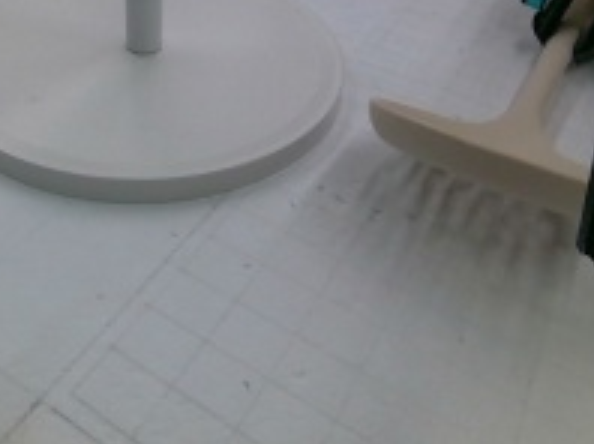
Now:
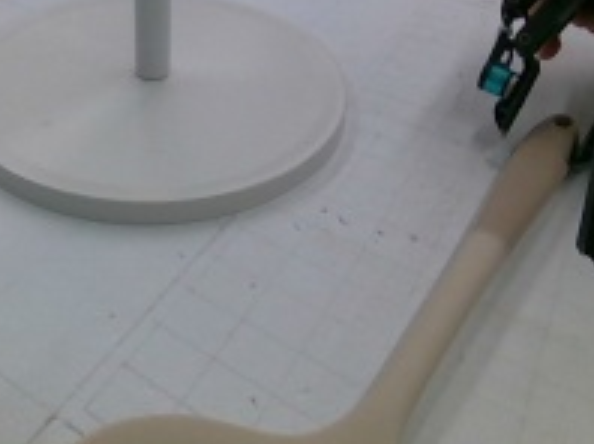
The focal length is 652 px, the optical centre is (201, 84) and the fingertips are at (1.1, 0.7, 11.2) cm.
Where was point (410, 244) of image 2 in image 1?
[408, 223]
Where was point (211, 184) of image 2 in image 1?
[204, 161]
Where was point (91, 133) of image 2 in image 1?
[80, 109]
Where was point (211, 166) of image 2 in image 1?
[204, 142]
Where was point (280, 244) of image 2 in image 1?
[275, 223]
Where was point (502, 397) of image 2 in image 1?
[503, 380]
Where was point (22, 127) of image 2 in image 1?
[9, 103]
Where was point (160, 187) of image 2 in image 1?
[151, 164]
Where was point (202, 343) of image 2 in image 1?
[194, 325]
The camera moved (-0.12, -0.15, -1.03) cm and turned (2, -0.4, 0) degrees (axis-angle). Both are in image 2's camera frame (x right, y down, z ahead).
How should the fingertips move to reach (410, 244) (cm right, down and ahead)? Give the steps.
Match in image 1: (408, 223)
Lens distortion: small
Without the rotation = (408, 223) rotated by (-2, 0.4, 0) degrees = (415, 247)
Shift in x = 415 - 410 = 5 px, too small to triangulate
Depth by eye: about 26.9 cm
Right of the camera = (x - centre x) * depth / focal length = (410 - 201) * 26.9 / 652 = 8.6 cm
Down from the camera = (y - centre y) * depth / focal length = (244 - 84) * 26.9 / 652 = 6.6 cm
Offset = (right, down, depth) - fingertips = (8.6, 6.6, 26.9) - (1.1, 0.7, 11.2) = (7.5, 5.9, 15.7) cm
Between the fingers? no
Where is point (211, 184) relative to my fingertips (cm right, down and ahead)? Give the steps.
Match in image 1: (204, 161)
Lens distortion: small
Without the rotation = (204, 161) rotated by (-2, 0.4, 0) degrees = (209, 184)
Shift in x = 209 - 211 = -2 px, too small to triangulate
Depth by eye: about 27.9 cm
Right of the camera = (x - centre x) * depth / focal length = (211 - 201) * 27.9 / 652 = 0.4 cm
Down from the camera = (y - centre y) * depth / focal length = (184 - 84) * 27.9 / 652 = 4.3 cm
Offset = (right, down, depth) - fingertips = (0.4, 4.3, 27.9) - (1.1, 0.7, 11.2) = (-0.7, 3.6, 16.7) cm
Between the fingers? no
